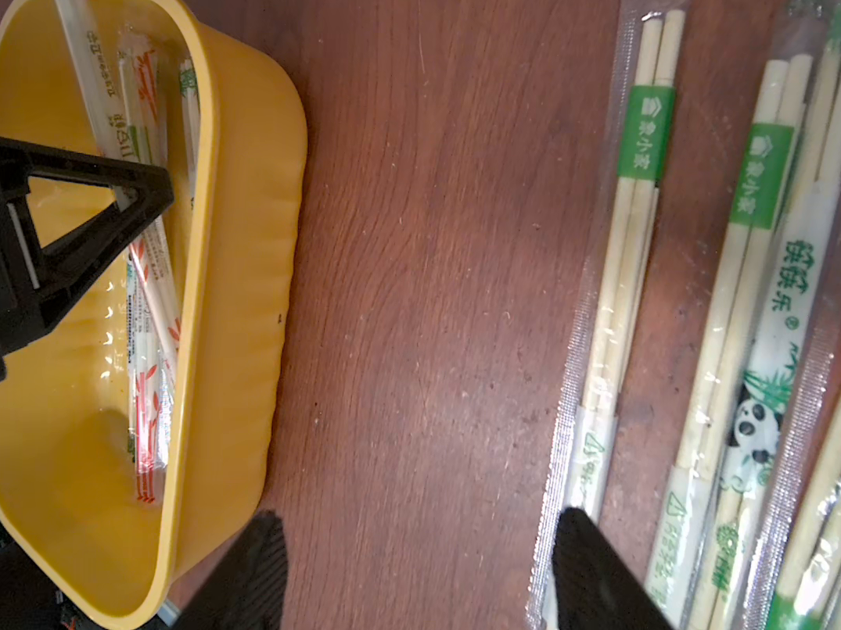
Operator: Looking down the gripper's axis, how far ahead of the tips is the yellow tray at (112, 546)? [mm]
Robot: Roughly 103 millimeters.
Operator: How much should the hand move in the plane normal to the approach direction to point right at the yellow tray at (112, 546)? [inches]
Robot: Left by 6.1 inches and down by 5.8 inches.
